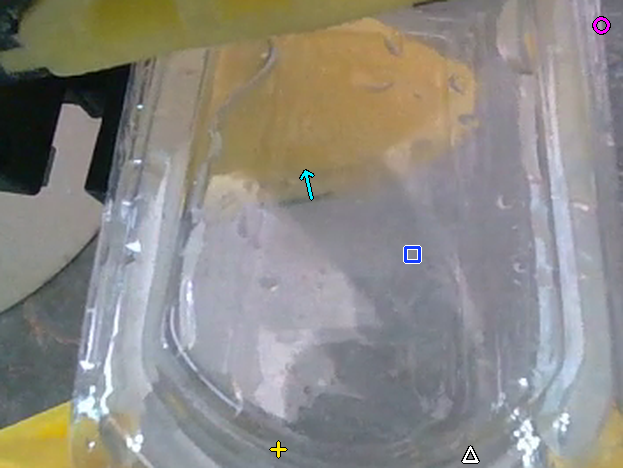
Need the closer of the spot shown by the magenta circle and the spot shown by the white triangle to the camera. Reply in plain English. Between the spot shown by the magenta circle and the spot shown by the white triangle, the one closer to the camera is the spot shown by the white triangle.
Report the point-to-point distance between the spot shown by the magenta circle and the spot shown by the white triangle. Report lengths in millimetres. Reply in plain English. The direct distance between the spot shown by the magenta circle and the spot shown by the white triangle works out to 415 mm.
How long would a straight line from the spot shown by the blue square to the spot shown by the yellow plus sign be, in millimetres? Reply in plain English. The 3D distance between the spot shown by the blue square and the spot shown by the yellow plus sign comes to 26 mm.
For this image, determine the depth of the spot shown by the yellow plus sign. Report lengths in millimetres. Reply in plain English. Along the camera's viewing axis, the spot shown by the yellow plus sign is 69 mm out.
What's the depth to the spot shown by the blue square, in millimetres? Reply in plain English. Seen from the camera, the spot shown by the blue square lies at a depth of 79 mm.
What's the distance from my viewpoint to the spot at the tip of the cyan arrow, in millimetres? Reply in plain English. Measured from the camera, the spot at the tip of the cyan arrow is 86 mm away.
